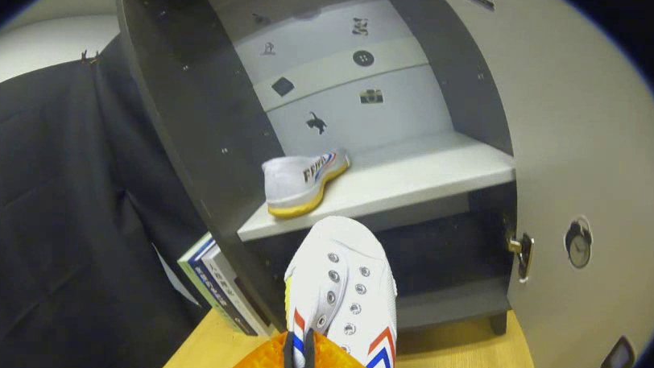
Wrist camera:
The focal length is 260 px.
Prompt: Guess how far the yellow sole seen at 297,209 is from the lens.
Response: approximately 0.255 meters

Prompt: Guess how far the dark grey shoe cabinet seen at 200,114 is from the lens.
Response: approximately 0.295 meters

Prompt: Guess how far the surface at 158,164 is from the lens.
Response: approximately 0.807 meters

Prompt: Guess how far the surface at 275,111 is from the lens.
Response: approximately 0.480 meters

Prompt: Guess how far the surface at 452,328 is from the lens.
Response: approximately 0.372 meters

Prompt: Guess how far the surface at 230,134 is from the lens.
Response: approximately 0.344 meters

